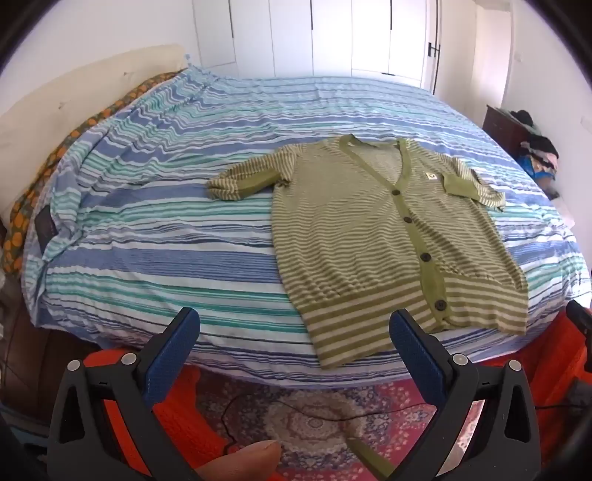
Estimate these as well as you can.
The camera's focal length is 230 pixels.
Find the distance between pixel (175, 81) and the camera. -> Approx. 83.1 cm.
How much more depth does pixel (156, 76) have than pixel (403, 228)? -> Approx. 51.2 cm.
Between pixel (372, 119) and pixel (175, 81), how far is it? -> Approx. 96.9 cm.
